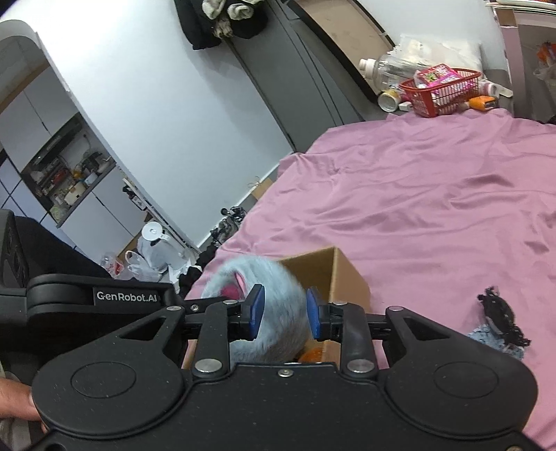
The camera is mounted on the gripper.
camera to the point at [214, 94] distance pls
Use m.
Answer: Maybe 1.325 metres.
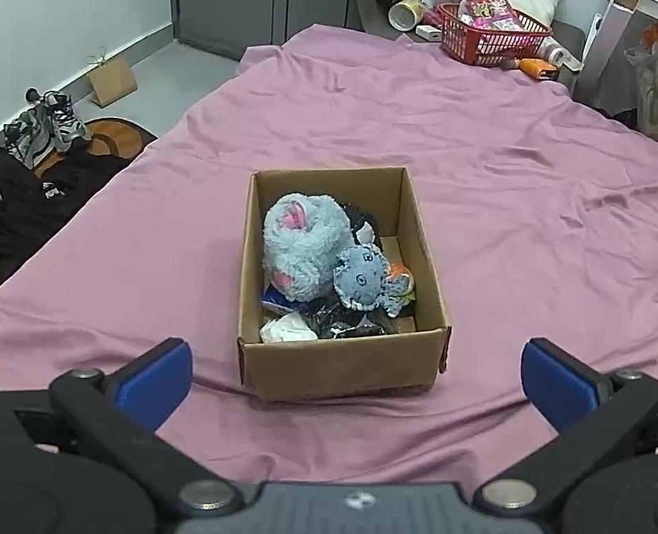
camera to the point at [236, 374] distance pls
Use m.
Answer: Maybe 0.451 metres.
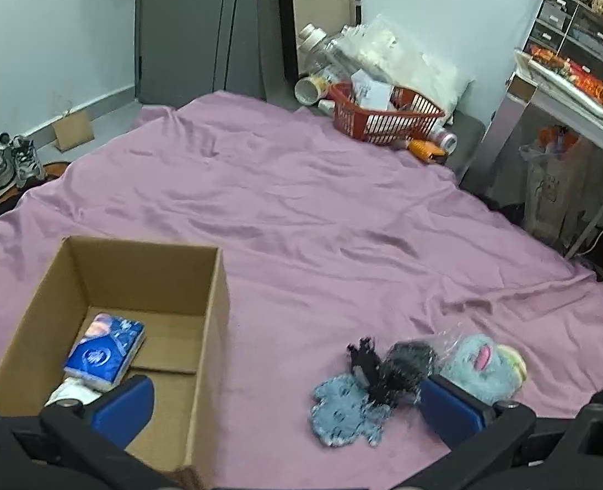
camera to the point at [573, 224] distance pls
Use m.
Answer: Maybe 0.860 metres.
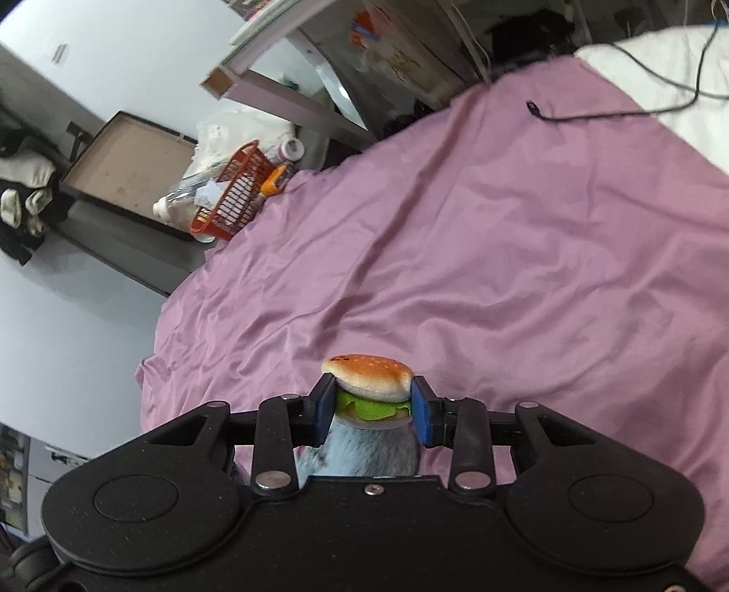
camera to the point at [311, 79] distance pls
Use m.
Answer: Maybe 0.758 metres.
